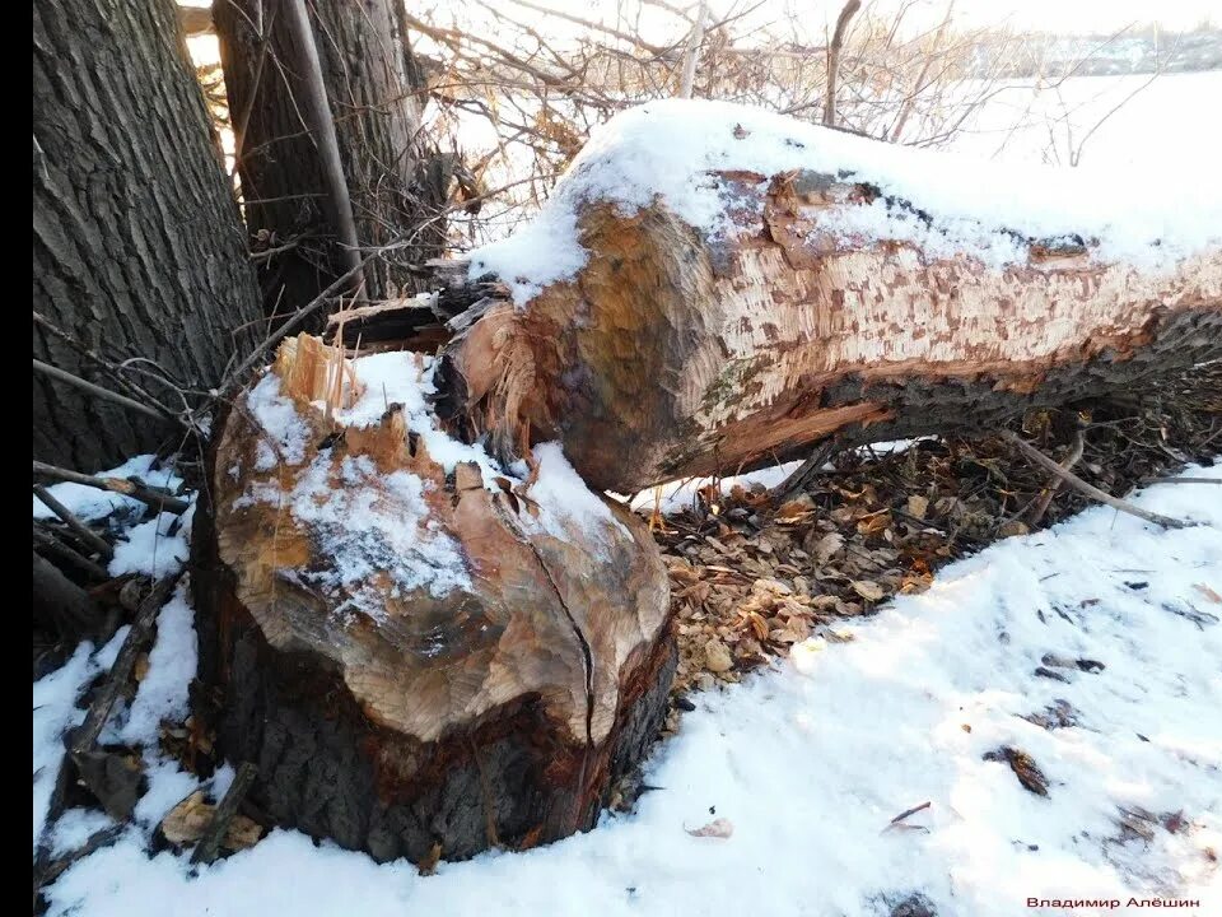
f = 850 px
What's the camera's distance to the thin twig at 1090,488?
approximately 132.1 cm
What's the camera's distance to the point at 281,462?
approximately 73.3 cm
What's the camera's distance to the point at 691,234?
approximately 80.3 cm
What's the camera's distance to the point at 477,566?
approximately 72.0 cm
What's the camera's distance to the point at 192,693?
approximately 79.5 cm
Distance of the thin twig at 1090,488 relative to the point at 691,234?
approximately 86.6 cm
